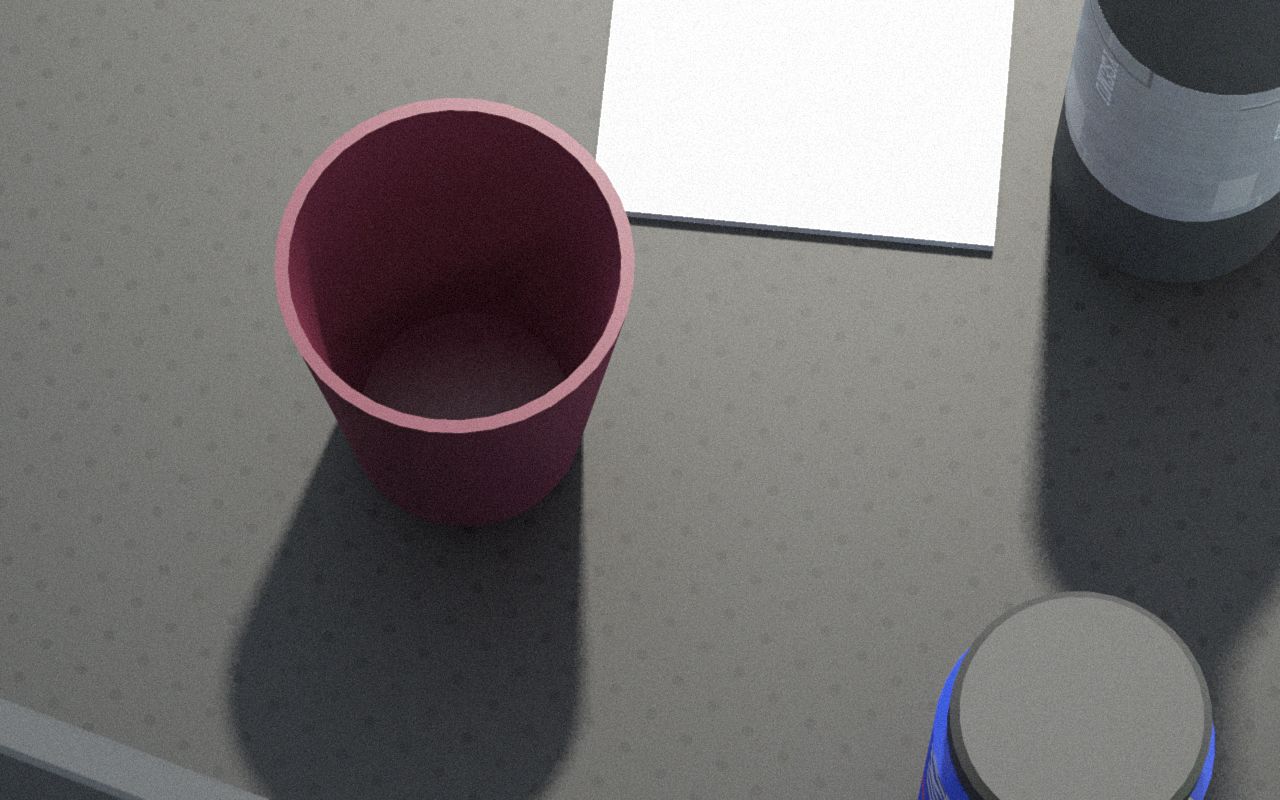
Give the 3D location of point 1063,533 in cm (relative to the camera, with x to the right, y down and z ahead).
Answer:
(10.1, 3.2, 123.8)

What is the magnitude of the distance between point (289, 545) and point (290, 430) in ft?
0.096

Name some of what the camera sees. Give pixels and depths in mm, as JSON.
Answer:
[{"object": "cup", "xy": [457, 300], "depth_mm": 1246}]

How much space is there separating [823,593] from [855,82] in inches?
5.17

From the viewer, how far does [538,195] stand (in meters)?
1.190

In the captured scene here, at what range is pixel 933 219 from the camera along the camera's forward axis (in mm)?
1262

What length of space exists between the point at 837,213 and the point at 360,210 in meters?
0.134

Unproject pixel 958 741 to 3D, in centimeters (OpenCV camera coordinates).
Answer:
(6.9, 7.4, 111.8)

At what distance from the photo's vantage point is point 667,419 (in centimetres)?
124.7

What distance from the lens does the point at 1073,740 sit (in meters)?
1.117

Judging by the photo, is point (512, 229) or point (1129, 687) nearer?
point (1129, 687)

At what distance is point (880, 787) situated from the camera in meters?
1.216

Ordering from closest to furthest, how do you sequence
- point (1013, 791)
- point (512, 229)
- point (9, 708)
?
point (9, 708) → point (1013, 791) → point (512, 229)

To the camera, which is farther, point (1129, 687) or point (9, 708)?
point (1129, 687)

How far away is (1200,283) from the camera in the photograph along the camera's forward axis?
1260 millimetres

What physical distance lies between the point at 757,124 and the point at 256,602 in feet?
0.562

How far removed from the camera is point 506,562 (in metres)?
1.235

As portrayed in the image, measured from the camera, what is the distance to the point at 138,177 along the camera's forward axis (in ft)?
4.160
